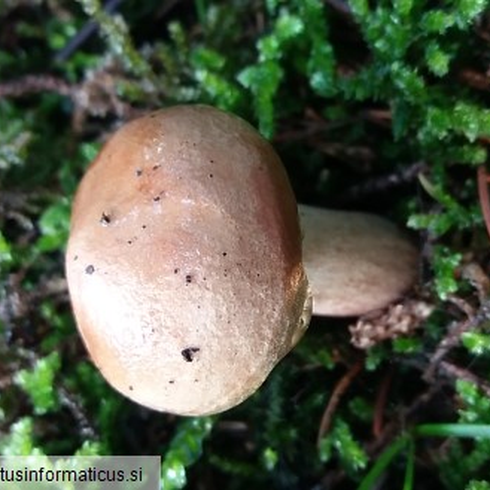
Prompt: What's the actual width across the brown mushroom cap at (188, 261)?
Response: 0.050 meters

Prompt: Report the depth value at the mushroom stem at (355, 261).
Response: 0.189 meters

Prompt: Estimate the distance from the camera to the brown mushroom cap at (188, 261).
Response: 0.156 meters

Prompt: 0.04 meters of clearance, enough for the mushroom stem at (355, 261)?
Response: yep

